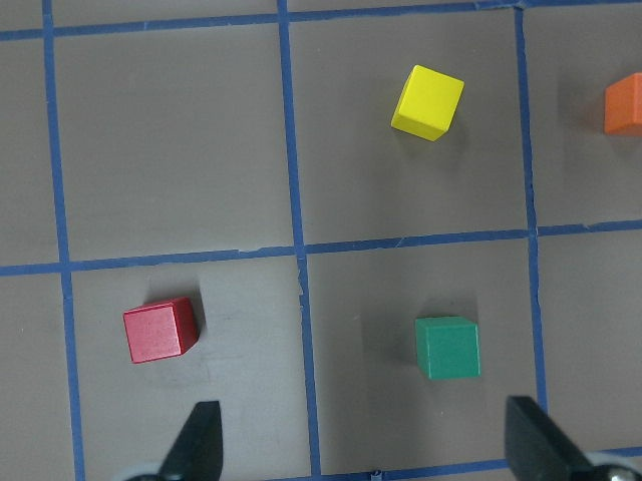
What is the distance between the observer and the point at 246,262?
1.558 ft

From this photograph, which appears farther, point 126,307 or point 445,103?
point 126,307

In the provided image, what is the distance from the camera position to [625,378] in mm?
484

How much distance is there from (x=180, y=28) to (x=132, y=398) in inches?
14.92

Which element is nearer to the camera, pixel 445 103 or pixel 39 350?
pixel 445 103

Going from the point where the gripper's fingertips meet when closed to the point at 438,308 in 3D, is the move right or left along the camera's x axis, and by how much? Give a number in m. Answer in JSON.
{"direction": "right", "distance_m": 0.106}

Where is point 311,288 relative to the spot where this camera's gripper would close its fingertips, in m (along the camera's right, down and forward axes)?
(-0.025, -0.011, 0.316)

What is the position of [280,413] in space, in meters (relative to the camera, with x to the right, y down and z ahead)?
(-0.044, 0.175, 0.476)

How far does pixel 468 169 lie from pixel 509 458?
376 mm

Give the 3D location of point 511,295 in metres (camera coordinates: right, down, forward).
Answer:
(0.193, 0.055, 0.480)

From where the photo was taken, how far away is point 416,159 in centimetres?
47.7

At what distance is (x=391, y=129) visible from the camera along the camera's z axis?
0.477 meters

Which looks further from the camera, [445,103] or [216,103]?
[216,103]

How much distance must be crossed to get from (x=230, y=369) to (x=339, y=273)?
14.9 centimetres

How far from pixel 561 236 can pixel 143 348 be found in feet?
1.397

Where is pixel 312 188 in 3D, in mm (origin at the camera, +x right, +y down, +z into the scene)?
(-11, -55, 475)

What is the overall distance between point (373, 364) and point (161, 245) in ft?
0.817

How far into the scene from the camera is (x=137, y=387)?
1.554ft

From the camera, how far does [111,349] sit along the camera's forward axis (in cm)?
47.3

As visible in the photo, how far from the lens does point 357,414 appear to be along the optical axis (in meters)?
0.478

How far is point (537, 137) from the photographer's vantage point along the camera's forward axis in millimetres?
480

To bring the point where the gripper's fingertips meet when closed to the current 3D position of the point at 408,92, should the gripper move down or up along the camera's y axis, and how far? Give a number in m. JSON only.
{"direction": "up", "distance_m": 0.196}

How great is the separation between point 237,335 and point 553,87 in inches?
16.28

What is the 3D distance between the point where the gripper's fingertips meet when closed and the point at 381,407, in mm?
340

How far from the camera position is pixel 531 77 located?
0.479m
